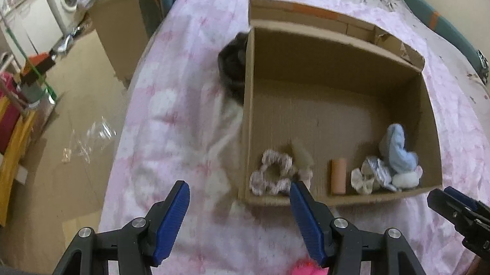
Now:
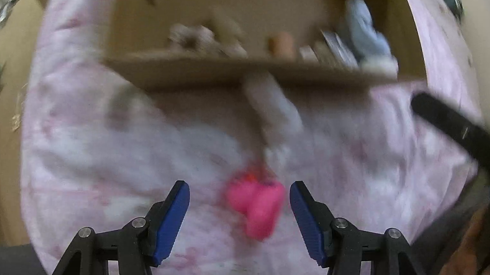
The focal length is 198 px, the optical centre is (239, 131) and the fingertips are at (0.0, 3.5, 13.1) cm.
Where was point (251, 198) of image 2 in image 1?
out of view
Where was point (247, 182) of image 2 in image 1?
[307, 267]
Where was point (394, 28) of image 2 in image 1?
[421, 139]
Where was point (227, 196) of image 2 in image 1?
[291, 274]
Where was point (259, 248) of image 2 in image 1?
out of view
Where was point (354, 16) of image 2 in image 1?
[392, 143]
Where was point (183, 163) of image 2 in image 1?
[264, 251]
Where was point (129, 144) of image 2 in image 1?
[227, 235]
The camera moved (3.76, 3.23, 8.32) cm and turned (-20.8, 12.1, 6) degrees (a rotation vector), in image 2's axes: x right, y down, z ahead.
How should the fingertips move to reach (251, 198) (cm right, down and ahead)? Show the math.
Same point in image 1: out of view, so can't triangulate
Depth ≈ 13.1 cm
Right of the camera ≈ 0.8 cm
Down from the camera ≈ 4.6 cm
Offset = (right, down, depth) - fingertips = (0.8, 4.6, 13.1) - (0.0, 3.5, 13.1) = (0.8, 1.1, 0.0) cm
Would closing now pinch that exact spot? maybe
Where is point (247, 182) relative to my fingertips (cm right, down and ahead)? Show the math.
Same point in image 1: (307, 267)
Lens distortion: too large to triangulate
Depth ≈ 14.1 cm
Right of the camera = (x - centre x) · depth / focal length = (247 - 239) · 14.1 / 198 = 0.6 cm
Down from the camera = (y - centre y) · depth / focal length = (182 - 131) · 14.1 / 198 = 3.6 cm
Offset = (right, down, depth) - fingertips = (0.6, 3.6, 14.1) - (0.0, 3.5, 13.1) = (0.6, 0.1, 1.0) cm
Would closing now pinch that exact spot? maybe
